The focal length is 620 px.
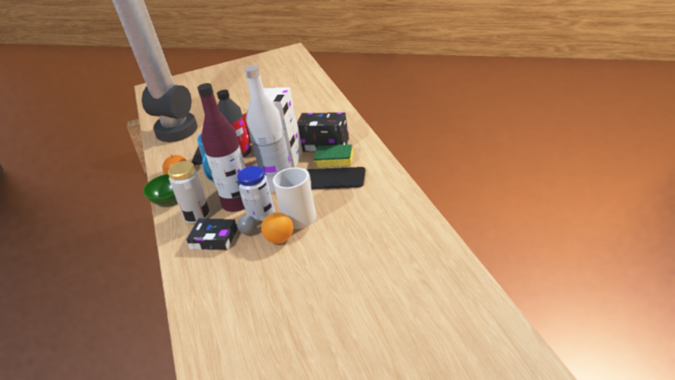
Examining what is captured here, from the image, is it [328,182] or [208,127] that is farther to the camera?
[328,182]

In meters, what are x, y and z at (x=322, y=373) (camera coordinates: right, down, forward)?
(-0.025, 0.303, 1.015)

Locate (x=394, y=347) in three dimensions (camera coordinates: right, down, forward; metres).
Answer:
(0.096, 0.266, 1.037)

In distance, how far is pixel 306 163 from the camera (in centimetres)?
153.6

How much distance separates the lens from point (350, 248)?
4.123ft

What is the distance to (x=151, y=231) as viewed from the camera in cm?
269.1

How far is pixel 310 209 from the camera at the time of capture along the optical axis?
4.329 ft

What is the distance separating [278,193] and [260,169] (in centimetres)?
7.9

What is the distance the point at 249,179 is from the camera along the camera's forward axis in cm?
130.6

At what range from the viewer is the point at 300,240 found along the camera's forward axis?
130.0cm

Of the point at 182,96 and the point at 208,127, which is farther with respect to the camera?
the point at 182,96

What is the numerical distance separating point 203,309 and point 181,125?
2.311ft

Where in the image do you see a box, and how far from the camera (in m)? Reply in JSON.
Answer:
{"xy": [212, 234], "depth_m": 1.310}

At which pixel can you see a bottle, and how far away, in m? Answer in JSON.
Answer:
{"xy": [221, 151], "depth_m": 1.318}

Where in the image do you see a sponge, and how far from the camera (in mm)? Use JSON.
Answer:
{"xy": [334, 155], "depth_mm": 1500}

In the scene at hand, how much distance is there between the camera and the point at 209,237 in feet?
4.27

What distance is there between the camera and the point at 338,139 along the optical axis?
1.54 m

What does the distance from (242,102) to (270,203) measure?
60.2cm

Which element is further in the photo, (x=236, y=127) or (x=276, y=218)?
(x=236, y=127)

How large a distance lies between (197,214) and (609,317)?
4.527 ft
